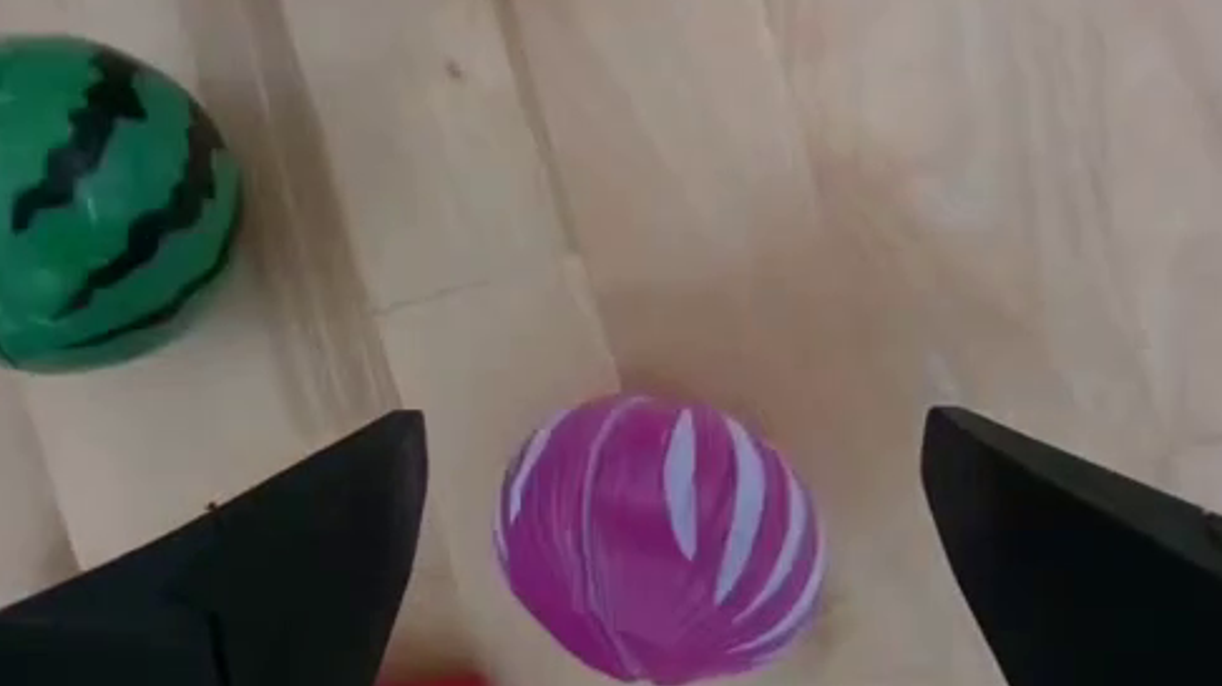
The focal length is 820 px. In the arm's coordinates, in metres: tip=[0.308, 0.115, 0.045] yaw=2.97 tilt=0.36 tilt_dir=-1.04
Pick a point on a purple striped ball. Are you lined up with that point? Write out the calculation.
Purple striped ball: pixel (657, 544)
Spot straight below the gripper: (687, 416)
Offset right in the image ≈ -0.003 m
Offset up in the image ≈ -0.017 m
Image right, in the arm's axes = (cos(yaw), sin(yaw)) = (cos(2.97), sin(2.97)) = (-0.985, 0.171)
Image up, in the arm's axes = (-sin(yaw), cos(yaw)) = (-0.171, -0.985)
Move = offset right × image right + offset up × image up = -0.003 × (-0.985, 0.171) + (-0.017) × (-0.171, -0.985) = (0.006, 0.016) m
New position = tip + move = (0.308, 0.115) + (0.006, 0.016) = (0.314, 0.131) m
Length of the move = √(0.006² + 0.016²) = 0.017 m
Lined up (within 0.02 m)? 0.017 < 0.02, so yes
